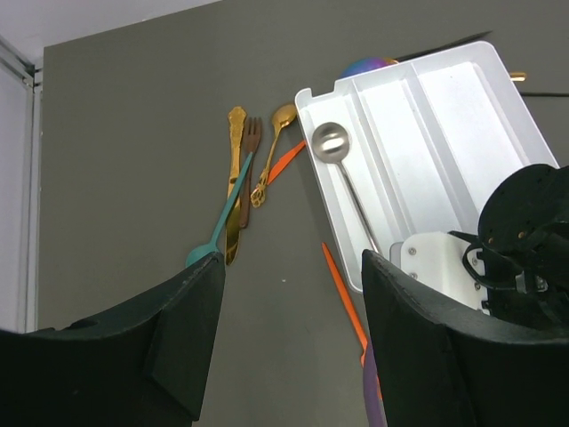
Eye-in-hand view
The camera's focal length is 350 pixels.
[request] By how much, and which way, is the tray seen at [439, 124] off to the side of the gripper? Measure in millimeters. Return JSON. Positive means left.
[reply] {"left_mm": -193}
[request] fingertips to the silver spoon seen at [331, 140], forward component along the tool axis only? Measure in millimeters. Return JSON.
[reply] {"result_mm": 272}
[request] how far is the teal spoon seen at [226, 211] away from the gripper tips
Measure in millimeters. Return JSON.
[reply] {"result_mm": 308}
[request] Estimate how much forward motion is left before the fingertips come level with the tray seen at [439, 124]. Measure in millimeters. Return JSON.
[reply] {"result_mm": 301}
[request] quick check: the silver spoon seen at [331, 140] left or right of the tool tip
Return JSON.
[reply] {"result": "right"}
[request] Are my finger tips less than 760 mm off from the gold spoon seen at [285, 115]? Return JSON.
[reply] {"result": true}
